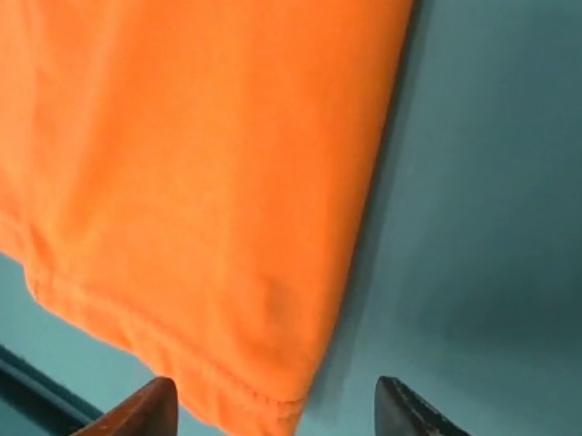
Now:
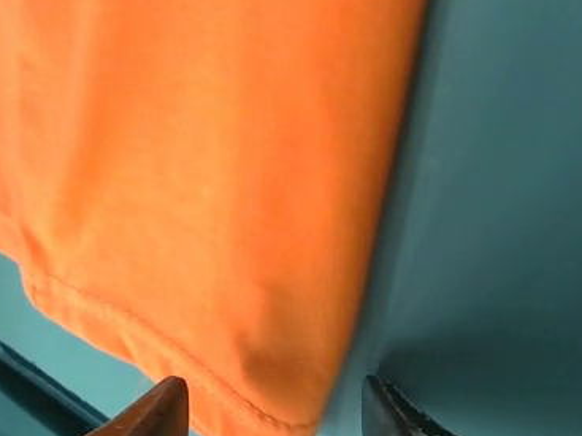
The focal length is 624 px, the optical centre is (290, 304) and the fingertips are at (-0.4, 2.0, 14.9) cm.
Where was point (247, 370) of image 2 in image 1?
[243, 354]
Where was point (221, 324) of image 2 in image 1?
[219, 314]
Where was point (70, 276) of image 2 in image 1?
[73, 273]
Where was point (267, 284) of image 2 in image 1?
[263, 278]
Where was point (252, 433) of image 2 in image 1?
[246, 411]
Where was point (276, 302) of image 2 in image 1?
[272, 293]
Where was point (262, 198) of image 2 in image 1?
[261, 202]
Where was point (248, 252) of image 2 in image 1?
[246, 250]
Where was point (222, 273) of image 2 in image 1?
[222, 268]
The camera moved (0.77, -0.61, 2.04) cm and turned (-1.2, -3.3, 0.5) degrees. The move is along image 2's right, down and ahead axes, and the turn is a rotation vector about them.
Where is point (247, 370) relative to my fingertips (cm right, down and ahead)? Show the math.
In image 1: (243, 354)
Lens distortion: small
Corrected for the turn = (243, 354) rotated by (1.2, 3.3, -0.5) degrees = (279, 341)
Shift in x = 279 - 247 = 32 px
Pixels from centre = 279 - 290 = -11 px
Depth = (focal length * move right - pixels from centre * move ahead) / shift = (624 * 0.77 - (-11) * 2.04) / 32 = (480.48 - (-22.44)) / 32 = 502.92 / 32 = 15.7 cm
Right of the camera = (x - centre x) * depth / focal length = (247 - 290) * 15.7 / 624 = -1.1 cm
Down from the camera = (y - centre y) * depth / focal length = (370 - 304) * 15.7 / 624 = 1.7 cm
Offset = (right, down, depth) - fingertips = (-1.1, 1.7, 15.7) - (-0.4, 2.0, 14.9) = (-0.7, -0.3, 0.8) cm
Between the fingers? maybe
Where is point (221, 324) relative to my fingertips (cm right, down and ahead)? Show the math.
In image 1: (219, 314)
Lens distortion: small
Corrected for the turn = (219, 314) rotated by (1.2, 3.3, -0.5) degrees = (255, 301)
Shift in x = 255 - 221 = 34 px
Pixels from centre = 255 - 290 = -35 px
Depth = (focal length * move right - pixels from centre * move ahead) / shift = (624 * 0.77 - (-35) * 2.04) / 34 = (480.48 - (-71.4)) / 34 = 551.88 / 34 = 16.2 cm
Right of the camera = (x - centre x) * depth / focal length = (221 - 290) * 16.2 / 624 = -1.8 cm
Down from the camera = (y - centre y) * depth / focal length = (324 - 304) * 16.2 / 624 = 0.5 cm
Offset = (right, down, depth) - fingertips = (-1.8, 0.5, 16.2) - (-0.4, 2.0, 14.9) = (-1.4, -1.5, 1.3) cm
Between the fingers? no
